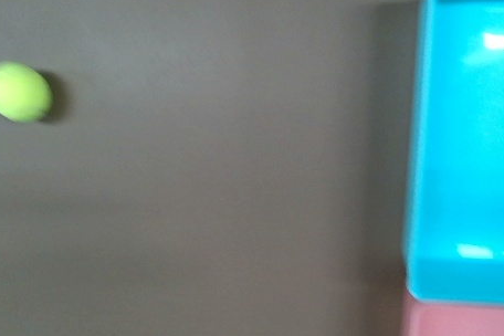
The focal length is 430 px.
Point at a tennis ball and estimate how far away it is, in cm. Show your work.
Position in the image: (16, 91)
Endpoints: (17, 63), (17, 121)
Span in the image = 121 - 63 = 58 px
Actual span ≈ 6.7 cm
Distance = focal length × actual span / span in the image = 430 × 6.7 / 58 = 49.7 cm
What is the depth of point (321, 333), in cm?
56.2
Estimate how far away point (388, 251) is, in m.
0.527
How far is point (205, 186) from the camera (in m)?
0.541
